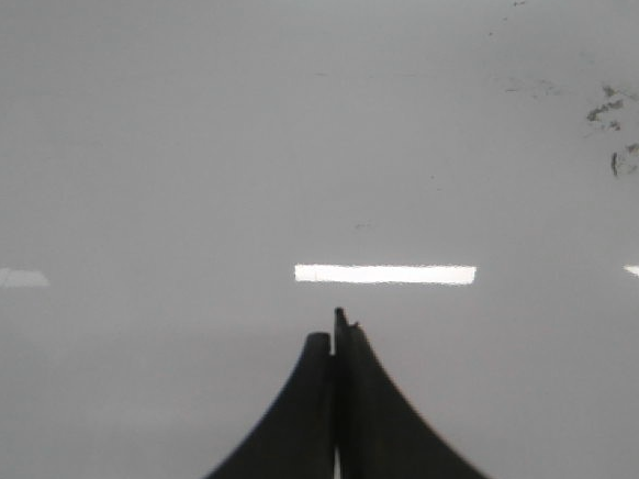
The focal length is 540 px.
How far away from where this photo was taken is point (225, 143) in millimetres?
339

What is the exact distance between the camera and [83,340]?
32.9 cm

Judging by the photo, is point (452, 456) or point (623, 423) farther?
point (623, 423)

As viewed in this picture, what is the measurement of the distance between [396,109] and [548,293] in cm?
14.4

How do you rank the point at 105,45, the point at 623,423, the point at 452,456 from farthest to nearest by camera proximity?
the point at 105,45 > the point at 623,423 > the point at 452,456

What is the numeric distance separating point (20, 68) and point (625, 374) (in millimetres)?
413

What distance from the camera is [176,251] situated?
33.3cm

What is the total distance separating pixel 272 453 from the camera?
7.2 centimetres

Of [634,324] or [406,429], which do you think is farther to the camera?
[634,324]

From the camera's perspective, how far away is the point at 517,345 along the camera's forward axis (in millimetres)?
317

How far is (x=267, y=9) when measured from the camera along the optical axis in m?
0.348

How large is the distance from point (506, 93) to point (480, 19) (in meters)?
0.052

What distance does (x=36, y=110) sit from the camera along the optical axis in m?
0.346

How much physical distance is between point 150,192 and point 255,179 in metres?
0.065

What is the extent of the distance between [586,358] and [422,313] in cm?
9.6

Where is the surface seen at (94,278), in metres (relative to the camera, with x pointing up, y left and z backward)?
(-0.023, 0.136, -0.333)

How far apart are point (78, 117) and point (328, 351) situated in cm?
30.2

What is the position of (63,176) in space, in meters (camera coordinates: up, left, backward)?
(0.039, 0.160, -0.341)

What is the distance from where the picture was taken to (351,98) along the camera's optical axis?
0.340 metres

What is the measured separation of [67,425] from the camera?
32.5 centimetres

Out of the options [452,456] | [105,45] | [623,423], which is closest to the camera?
[452,456]

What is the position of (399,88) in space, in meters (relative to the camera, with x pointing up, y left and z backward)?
(0.096, -0.050, -0.340)
